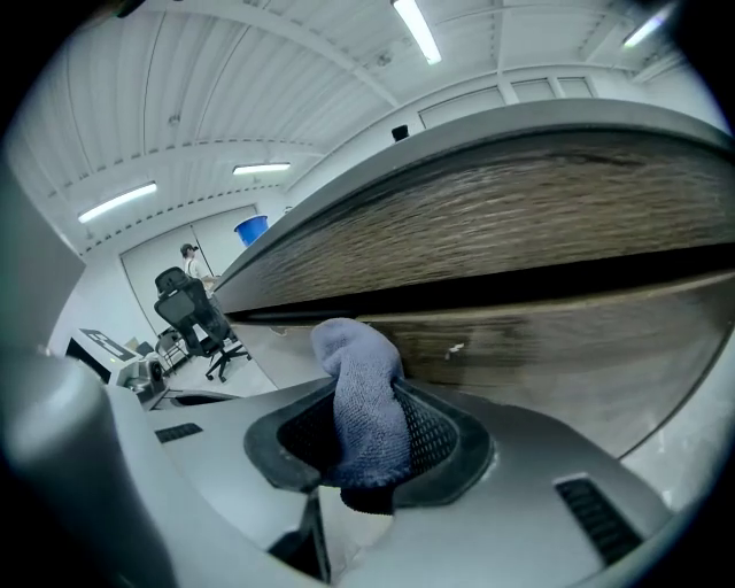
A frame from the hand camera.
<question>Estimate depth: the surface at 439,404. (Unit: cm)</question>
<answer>6</answer>
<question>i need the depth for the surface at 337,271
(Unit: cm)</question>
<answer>11</answer>
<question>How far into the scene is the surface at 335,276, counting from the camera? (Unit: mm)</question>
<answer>114</answer>
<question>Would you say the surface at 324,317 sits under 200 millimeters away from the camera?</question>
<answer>yes</answer>
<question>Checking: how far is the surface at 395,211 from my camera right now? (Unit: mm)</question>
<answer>77</answer>
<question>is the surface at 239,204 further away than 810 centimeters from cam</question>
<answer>no</answer>
